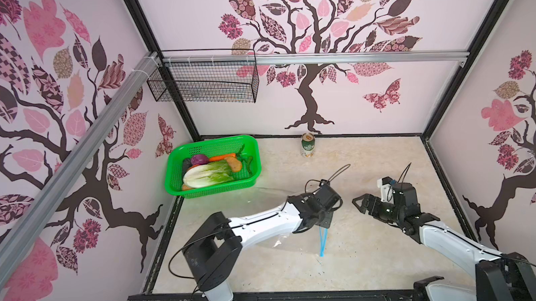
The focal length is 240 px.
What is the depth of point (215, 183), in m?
0.970
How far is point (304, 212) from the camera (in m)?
0.604
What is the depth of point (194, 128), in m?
1.207
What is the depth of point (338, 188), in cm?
104.6
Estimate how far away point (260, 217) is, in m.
0.527
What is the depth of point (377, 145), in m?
1.203
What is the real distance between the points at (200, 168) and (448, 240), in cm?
86.2
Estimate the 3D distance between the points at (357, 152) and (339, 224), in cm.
39.0
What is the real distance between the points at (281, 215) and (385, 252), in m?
0.515
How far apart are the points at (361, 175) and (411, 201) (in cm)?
40.3
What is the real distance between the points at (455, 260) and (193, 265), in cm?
54.8
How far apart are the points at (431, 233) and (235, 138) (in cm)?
85.3
